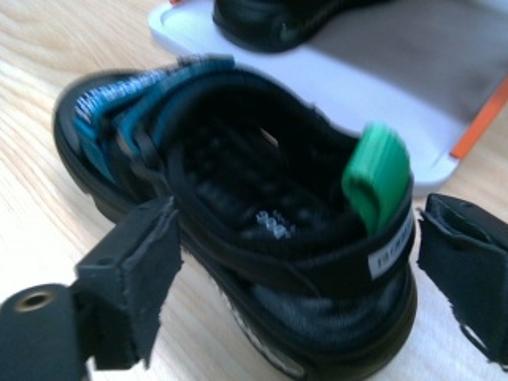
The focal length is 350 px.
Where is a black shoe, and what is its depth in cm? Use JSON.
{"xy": [192, 130], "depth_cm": 10.7}
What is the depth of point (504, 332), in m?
0.069
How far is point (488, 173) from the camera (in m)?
0.192
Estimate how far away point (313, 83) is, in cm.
21.9
